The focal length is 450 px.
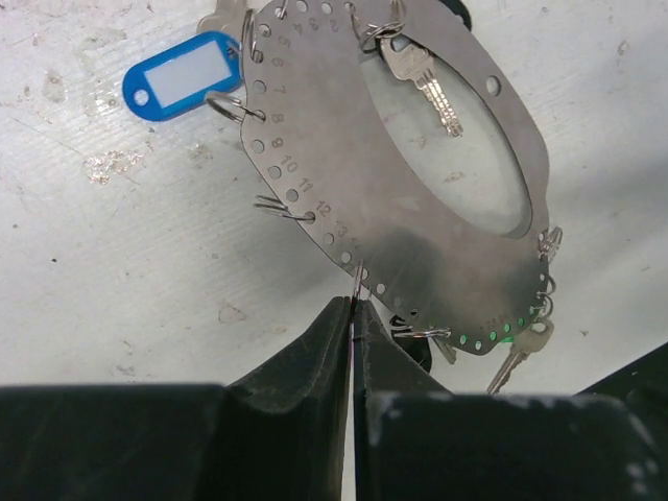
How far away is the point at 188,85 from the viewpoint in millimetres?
181

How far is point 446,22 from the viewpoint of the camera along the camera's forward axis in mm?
182

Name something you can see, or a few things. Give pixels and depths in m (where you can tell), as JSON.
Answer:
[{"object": "silver key", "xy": [428, 82], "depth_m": 0.188}, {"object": "blue tag", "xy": [183, 74], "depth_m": 0.180}, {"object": "keyring", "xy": [358, 280]}]

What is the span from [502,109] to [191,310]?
6.55 inches

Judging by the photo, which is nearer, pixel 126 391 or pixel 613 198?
pixel 126 391

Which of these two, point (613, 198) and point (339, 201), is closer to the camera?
point (339, 201)

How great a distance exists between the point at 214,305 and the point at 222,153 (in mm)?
68

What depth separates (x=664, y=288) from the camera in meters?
0.248

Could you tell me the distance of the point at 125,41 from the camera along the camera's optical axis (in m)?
0.176

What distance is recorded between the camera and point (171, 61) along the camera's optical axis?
17.8 centimetres

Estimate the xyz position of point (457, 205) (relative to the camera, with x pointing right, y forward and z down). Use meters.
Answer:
(0.060, 0.214, -0.022)

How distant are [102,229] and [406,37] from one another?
0.147 meters

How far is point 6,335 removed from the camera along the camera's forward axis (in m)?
0.199

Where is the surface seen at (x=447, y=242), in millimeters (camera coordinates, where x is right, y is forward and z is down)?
(46, 179, -3)

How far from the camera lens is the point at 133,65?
178 millimetres

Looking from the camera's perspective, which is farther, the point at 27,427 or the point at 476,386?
the point at 476,386

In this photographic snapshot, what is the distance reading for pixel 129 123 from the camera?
0.184 m

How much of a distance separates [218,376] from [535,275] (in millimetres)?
159
